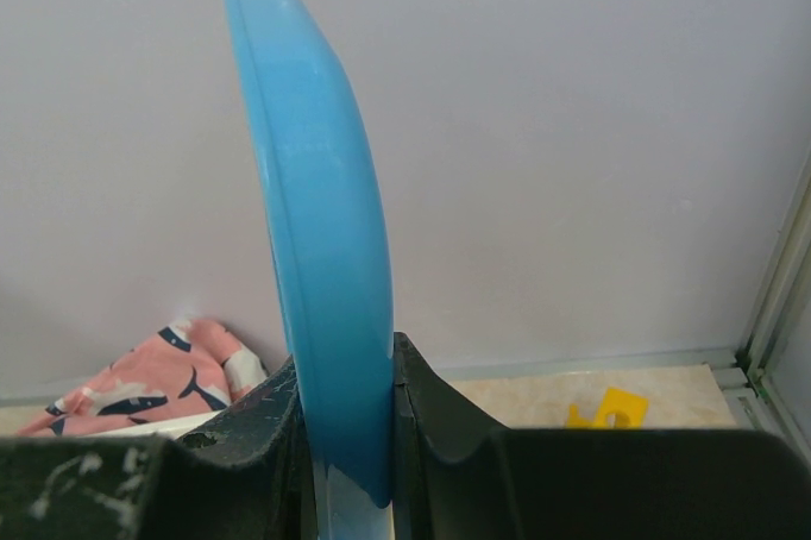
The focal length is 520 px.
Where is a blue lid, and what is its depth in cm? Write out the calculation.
Position in the image: (309, 139)
Opposite edges: (271, 249), (384, 228)
Size in pixels = √((384 - 271)² + (249 - 228)²) = 115 px
Real size ≈ 2.0 cm
Distance = focal length · real size / size in pixels = 520 · 2.0 / 115 = 9.0 cm
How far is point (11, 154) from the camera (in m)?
0.544
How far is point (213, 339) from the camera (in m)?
0.671
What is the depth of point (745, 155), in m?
0.480
